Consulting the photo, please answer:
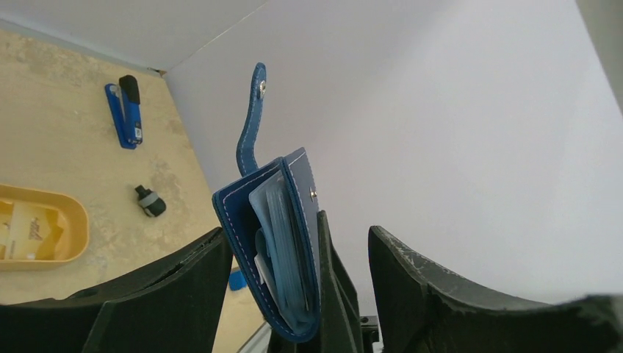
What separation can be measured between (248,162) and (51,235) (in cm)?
46.2

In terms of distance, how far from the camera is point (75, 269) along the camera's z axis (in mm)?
467

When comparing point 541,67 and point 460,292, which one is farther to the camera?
point 541,67

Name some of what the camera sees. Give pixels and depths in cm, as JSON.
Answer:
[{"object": "wallet", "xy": [283, 243], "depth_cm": 12.7}, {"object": "tan credit card", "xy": [29, 229], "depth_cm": 42.9}, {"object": "orange oval tray", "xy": [73, 220], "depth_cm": 47.3}]

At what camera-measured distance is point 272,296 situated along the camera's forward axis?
0.130 meters

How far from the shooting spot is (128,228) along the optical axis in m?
0.572

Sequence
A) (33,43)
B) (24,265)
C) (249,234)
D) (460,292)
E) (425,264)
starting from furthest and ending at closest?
(33,43), (24,265), (249,234), (425,264), (460,292)

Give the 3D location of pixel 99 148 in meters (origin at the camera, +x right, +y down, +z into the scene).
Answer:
(-0.407, -0.059, 0.587)

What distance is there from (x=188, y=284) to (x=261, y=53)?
0.805m

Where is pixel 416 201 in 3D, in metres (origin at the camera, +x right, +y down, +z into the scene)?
(0.240, 0.051, 0.752)

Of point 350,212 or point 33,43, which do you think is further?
point 350,212

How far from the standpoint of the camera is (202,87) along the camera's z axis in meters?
0.860

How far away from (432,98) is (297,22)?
37.7cm

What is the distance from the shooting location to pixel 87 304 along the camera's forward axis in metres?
0.055

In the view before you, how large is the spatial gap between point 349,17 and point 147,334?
0.804m

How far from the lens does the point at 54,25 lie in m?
0.591

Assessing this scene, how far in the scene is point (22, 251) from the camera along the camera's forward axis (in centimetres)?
41.3

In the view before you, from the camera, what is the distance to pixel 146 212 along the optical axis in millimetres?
621
